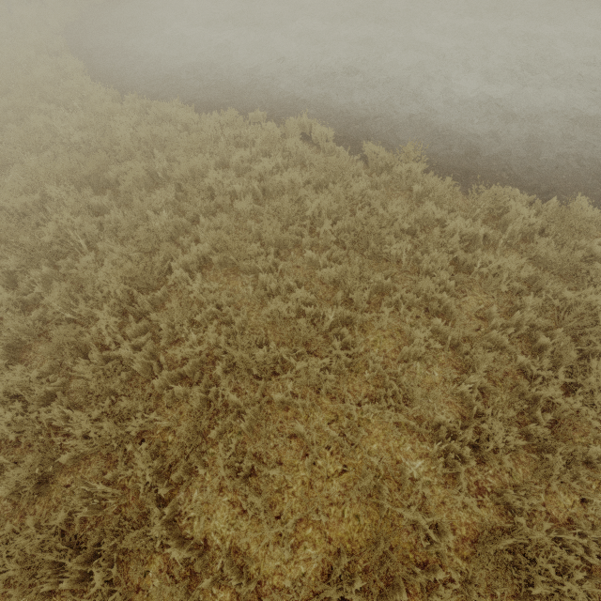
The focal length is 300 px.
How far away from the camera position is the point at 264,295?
4641 mm

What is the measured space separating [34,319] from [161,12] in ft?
51.9

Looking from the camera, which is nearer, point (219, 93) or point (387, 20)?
point (219, 93)

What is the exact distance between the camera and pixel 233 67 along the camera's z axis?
9773mm

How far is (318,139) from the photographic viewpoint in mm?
6605

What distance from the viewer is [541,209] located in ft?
17.1

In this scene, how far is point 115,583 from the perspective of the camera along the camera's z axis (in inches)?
118

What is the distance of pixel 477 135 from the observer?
22.7 feet

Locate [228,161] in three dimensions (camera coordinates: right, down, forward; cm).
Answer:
(-156, -301, 653)

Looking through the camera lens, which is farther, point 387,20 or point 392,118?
point 387,20

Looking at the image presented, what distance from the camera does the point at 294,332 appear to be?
13.5 ft

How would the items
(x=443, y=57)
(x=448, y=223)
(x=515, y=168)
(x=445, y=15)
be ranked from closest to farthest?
(x=448, y=223), (x=515, y=168), (x=443, y=57), (x=445, y=15)

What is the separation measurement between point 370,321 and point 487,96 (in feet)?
25.3

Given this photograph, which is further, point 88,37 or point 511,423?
point 88,37

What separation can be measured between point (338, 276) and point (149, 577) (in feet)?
13.2

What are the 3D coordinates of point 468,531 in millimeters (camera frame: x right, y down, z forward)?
(1728, 2386, 3098)

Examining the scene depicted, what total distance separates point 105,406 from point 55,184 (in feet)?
15.5

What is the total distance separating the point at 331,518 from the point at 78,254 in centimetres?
595

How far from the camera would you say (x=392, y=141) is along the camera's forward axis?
6.96 metres

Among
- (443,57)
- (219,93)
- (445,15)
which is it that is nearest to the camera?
(219,93)

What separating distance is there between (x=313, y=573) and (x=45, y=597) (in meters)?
2.64

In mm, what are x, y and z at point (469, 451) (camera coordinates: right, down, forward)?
(1775, 1587, 3164)

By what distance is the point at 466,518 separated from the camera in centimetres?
316
